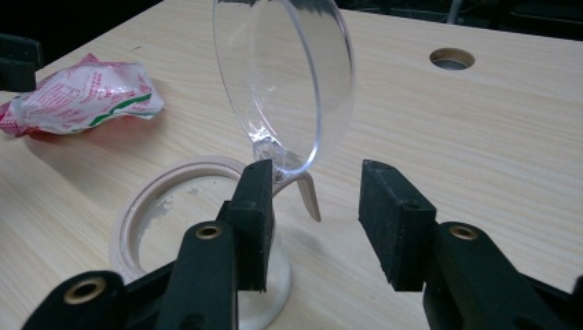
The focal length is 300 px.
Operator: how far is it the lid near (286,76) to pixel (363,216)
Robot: Around 7.0 cm.
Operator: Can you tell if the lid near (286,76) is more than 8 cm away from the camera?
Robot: Yes.
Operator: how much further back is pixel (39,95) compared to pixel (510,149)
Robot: Around 8.1 cm deeper.
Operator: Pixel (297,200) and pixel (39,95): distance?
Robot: 32.8 cm
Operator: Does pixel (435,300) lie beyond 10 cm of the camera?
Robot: No.
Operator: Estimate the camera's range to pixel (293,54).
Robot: 12.7 cm, roughly.
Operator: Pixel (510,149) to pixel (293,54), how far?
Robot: ~23.7 cm
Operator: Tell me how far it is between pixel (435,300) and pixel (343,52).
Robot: Approximately 7.3 cm.
